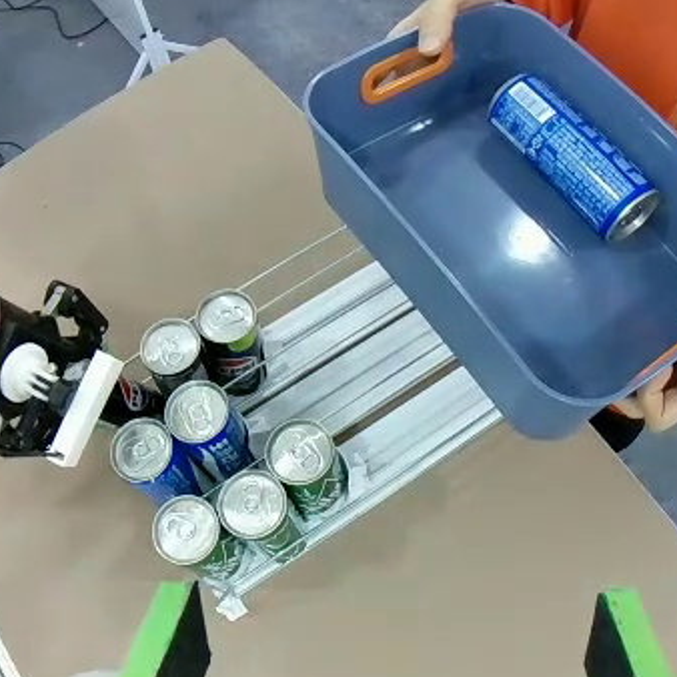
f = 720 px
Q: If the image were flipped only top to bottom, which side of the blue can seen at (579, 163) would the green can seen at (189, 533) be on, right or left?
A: left
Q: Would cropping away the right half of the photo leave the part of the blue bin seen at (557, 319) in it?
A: no
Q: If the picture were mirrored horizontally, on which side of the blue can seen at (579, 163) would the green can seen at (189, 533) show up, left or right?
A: right
